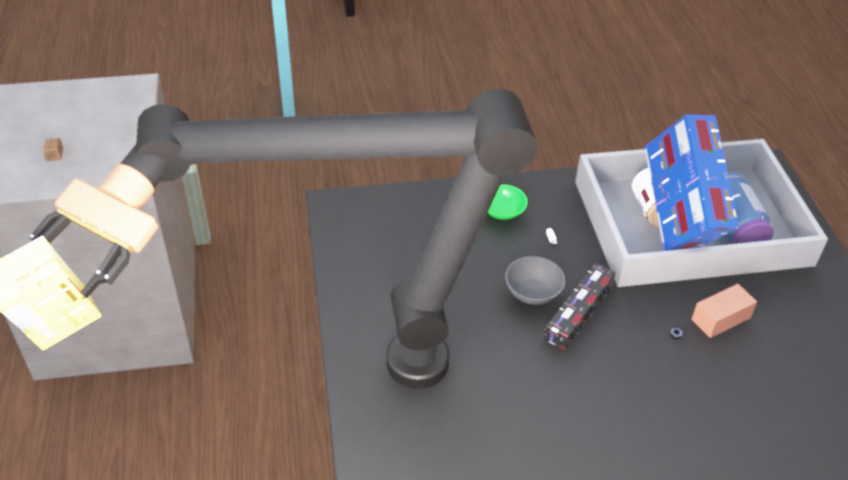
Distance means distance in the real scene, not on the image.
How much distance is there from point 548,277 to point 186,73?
2447 mm

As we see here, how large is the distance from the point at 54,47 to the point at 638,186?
9.429 ft

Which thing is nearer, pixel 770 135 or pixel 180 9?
pixel 770 135

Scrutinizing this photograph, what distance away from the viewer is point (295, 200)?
3294mm

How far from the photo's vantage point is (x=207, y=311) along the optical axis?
115.44 inches

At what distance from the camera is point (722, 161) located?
5.676 ft

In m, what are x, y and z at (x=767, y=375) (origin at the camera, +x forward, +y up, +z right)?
(1.658, -0.237, 0.600)

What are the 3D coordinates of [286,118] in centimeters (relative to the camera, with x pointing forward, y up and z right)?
(139.7, 17.9, -20.2)

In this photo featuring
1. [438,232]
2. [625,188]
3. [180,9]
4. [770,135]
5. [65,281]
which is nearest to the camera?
[65,281]

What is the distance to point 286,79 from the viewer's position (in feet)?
11.47

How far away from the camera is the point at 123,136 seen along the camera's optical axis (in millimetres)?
2438

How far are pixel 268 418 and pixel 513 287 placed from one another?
3.772 feet

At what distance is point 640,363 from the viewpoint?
1.67 m

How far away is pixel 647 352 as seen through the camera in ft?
5.54

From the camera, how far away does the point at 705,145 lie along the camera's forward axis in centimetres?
172.9

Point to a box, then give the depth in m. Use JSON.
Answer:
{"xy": [43, 294], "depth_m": 1.307}

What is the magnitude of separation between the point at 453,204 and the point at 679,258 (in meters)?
0.59

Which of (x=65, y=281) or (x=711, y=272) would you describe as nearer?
(x=65, y=281)
